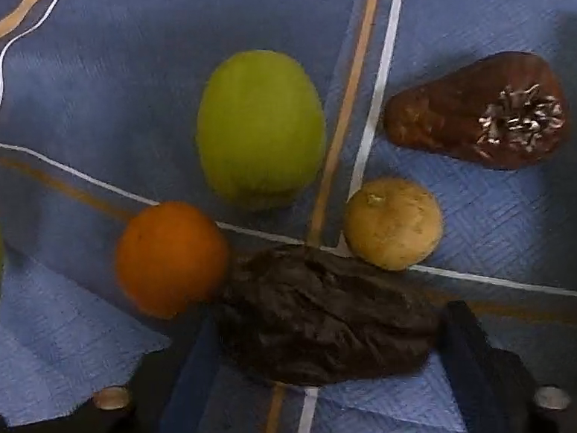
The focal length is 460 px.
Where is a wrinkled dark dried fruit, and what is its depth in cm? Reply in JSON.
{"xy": [499, 112], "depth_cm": 11.5}
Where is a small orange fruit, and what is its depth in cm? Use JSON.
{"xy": [173, 253], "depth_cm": 11.9}
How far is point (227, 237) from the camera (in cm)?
14.5
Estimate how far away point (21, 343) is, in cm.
14.7
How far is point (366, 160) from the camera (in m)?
0.144
